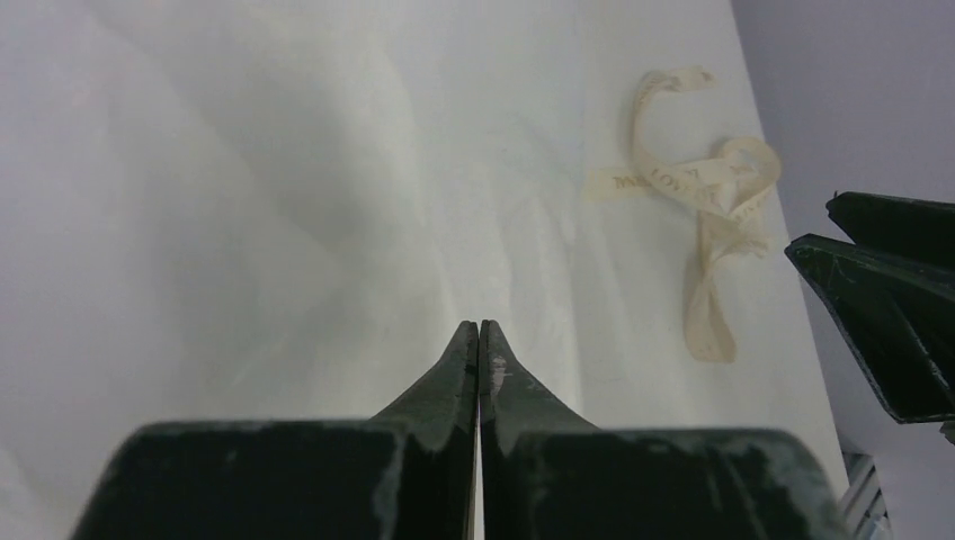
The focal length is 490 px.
The TCP must translate sideways to align with the cream ribbon, by 23.2 centimetres to the right.
The remaining forward travel before the fingers are even with the cream ribbon is 26.4 centimetres.
